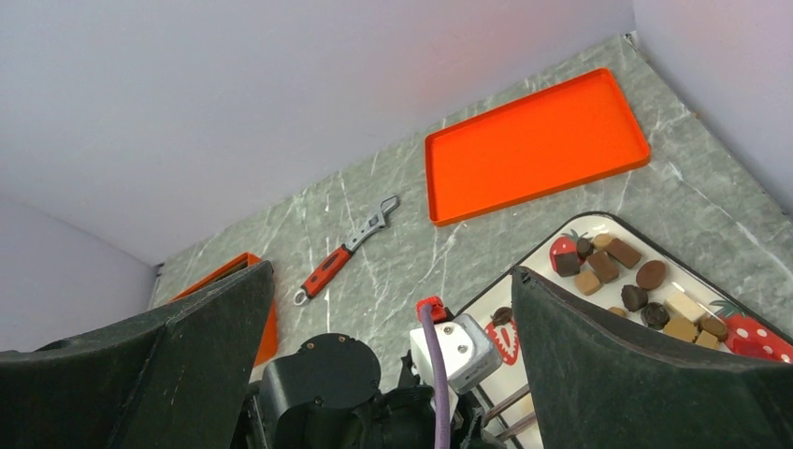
<question>Should a planner that only sees the right half of the picture be able to grasp the strawberry tray @ 756,339?</question>
<answer>yes</answer>
<question>When adding a border on one side to centre the strawberry tray @ 756,339, which side is left without a border, right or left?</question>
<answer>left</answer>
